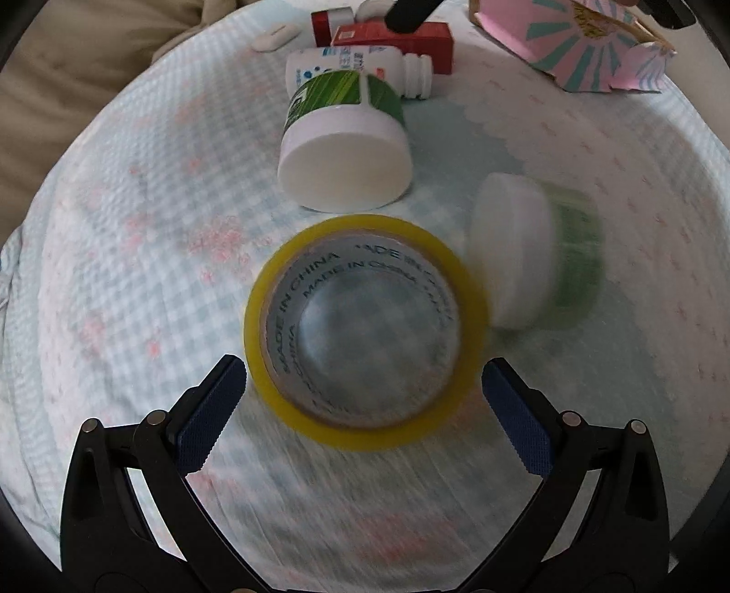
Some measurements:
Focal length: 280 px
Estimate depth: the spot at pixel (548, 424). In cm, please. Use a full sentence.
The distance between the lens and the spot at pixel (548, 424) is 6.1 cm.
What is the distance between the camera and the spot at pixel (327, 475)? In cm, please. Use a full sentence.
The camera sees the spot at pixel (327, 475) at a depth of 11.8 cm.
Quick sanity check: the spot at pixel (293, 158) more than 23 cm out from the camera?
No.
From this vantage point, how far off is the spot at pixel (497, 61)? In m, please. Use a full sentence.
Looking through the camera, the spot at pixel (497, 61) is about 0.196 m away.
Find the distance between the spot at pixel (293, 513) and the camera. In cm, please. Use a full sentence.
From the viewpoint of this photo, the spot at pixel (293, 513) is 11.2 cm away.
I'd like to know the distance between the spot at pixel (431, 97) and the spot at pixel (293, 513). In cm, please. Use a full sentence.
The distance from the spot at pixel (431, 97) to the spot at pixel (293, 513) is 29.9 cm.
